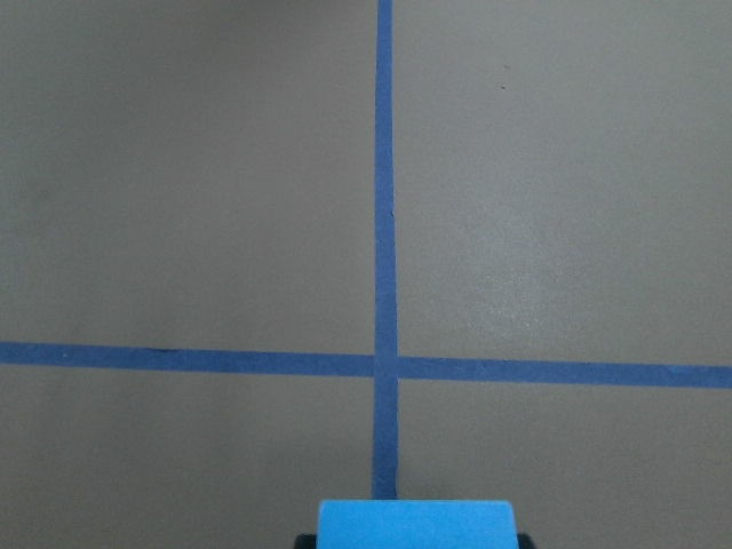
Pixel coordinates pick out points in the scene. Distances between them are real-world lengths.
Q1. What is the distance between the spot at pixel (65, 311) and the spot at pixel (335, 438), measured point to point?
A1. 13 cm

Q2. What depth does the camera see the spot at pixel (65, 311) at?
A2. 23 cm

Q3. What depth would a depth sensor at the camera report for the spot at pixel (729, 344)?
A3. 23 cm

Q4. Camera-to-spot at pixel (557, 399) range?
A4. 22 cm

Q5. Depth-wise, the spot at pixel (681, 311) or the spot at pixel (335, 438): which comes first?
A5. the spot at pixel (335, 438)

